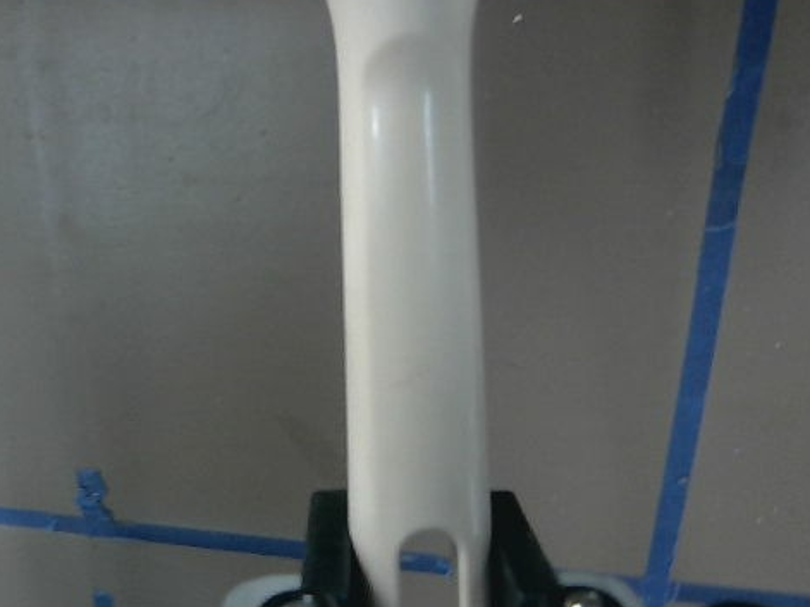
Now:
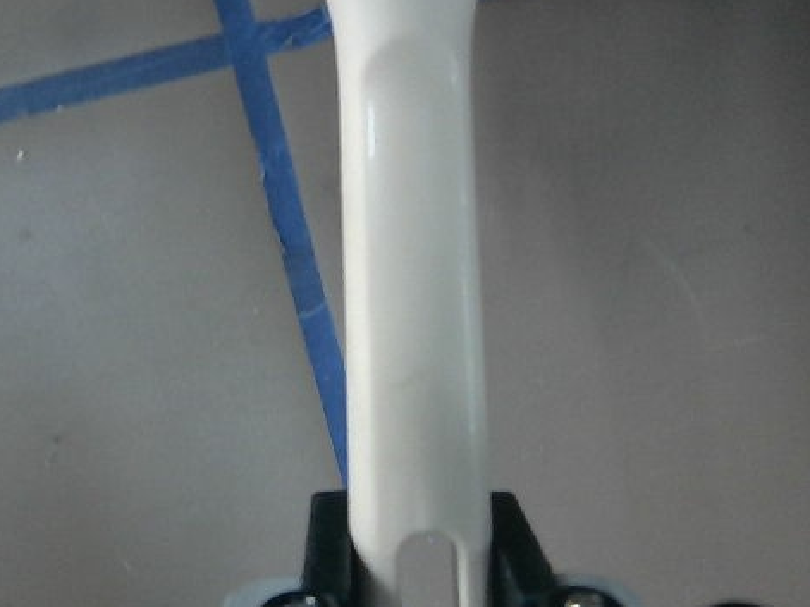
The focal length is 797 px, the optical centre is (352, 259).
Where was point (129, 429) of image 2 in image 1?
[512, 284]
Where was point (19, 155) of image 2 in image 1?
[509, 21]
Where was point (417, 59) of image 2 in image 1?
moved
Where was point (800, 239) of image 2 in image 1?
out of view
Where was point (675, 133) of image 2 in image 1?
out of view
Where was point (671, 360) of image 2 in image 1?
out of view
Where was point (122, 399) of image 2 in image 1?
[516, 258]
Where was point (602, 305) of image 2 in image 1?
out of view
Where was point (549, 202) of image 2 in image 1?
out of view
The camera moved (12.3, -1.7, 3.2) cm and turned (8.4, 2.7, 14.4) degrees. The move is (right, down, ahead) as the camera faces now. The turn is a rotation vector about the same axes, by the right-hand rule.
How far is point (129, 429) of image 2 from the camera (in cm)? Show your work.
Match in image 1: (512, 284)
Lens distortion: small
Without the rotation = (512, 284) rotated by (-8.4, -2.7, -14.4) degrees = (491, 364)
Shift in x = 491 − 129 = 362 px
Pixels from centre = 491 − 352 = 139 px
Depth = (focal length × move right − pixels from centre × move ahead) ÷ shift = (797 × 12.3 − 139 × 3.2) ÷ 362 = (9803.1 − 444.8) ÷ 362 = 9358.3 ÷ 362 = 25.9 cm
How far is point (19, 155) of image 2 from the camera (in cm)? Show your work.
Match in image 1: (509, 21)
Lens distortion: small
Without the rotation = (509, 21) rotated by (-8.4, -2.7, -14.4) degrees = (419, 118)
Shift in x = 419 − 19 = 400 px
Pixels from centre = 419 − 352 = 67 px
Depth = (focal length × move right − pixels from centre × move ahead) ÷ shift = (797 × 12.3 − 67 × 3.2) ÷ 400 = (9803.1 − 214.4) ÷ 400 = 9588.7 ÷ 400 = 24.0 cm
